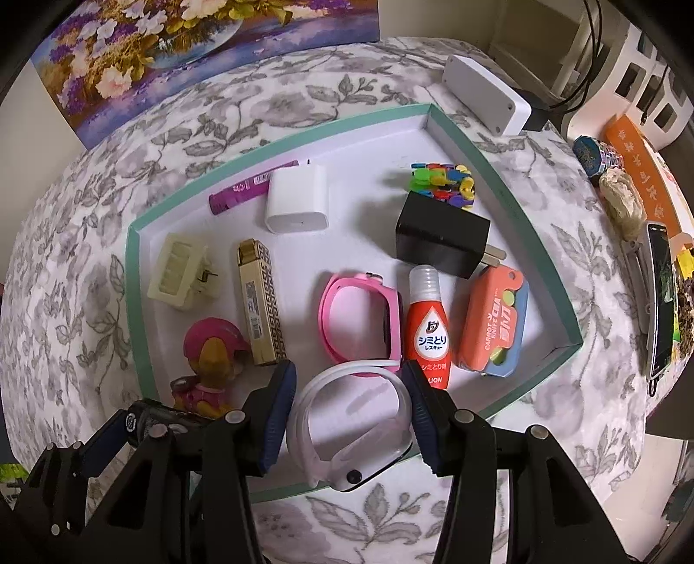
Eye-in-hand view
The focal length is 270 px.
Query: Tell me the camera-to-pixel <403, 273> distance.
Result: 17.2 centimetres.
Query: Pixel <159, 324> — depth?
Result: 17.6 centimetres.
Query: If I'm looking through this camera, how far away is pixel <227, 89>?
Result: 25.0 centimetres.
